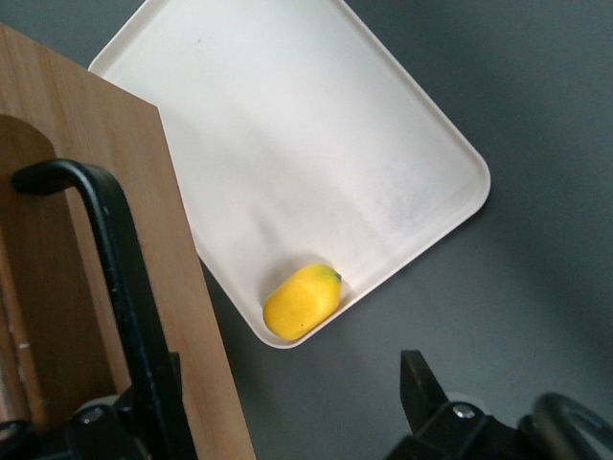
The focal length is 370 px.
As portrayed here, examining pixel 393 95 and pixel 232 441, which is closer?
pixel 232 441

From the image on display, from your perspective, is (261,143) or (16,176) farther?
(261,143)

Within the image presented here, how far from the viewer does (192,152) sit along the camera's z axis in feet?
1.276

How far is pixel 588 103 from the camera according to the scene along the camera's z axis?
29.8 centimetres

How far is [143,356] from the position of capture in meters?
0.105

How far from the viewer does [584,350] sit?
1.007 ft

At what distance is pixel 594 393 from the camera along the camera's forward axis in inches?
12.06

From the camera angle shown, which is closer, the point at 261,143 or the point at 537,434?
the point at 537,434

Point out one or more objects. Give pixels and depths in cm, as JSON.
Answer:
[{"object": "tray", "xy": [287, 144], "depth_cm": 36.3}, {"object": "lemon", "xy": [301, 301], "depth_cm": 31.9}]

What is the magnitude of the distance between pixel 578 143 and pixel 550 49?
0.082m

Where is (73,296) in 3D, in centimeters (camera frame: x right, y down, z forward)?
(-8.5, 2.4, 13.1)

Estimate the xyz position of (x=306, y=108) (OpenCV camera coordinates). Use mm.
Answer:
(-5, -118, 357)

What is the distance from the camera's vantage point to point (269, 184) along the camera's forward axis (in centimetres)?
36.9

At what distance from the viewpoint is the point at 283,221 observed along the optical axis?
36.7 cm

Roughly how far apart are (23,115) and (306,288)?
0.230 m

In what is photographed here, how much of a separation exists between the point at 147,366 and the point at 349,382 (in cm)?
28.9

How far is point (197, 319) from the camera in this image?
0.685ft

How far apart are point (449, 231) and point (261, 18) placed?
0.902 ft
